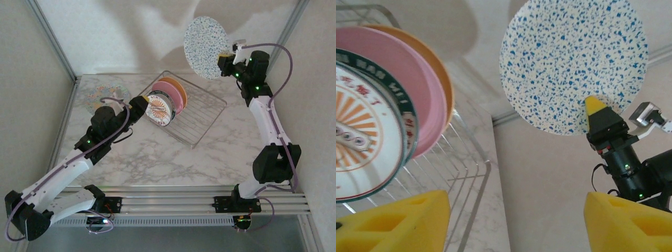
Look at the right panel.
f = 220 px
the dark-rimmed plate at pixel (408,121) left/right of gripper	Left.
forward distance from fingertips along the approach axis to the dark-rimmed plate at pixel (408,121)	7 inches.
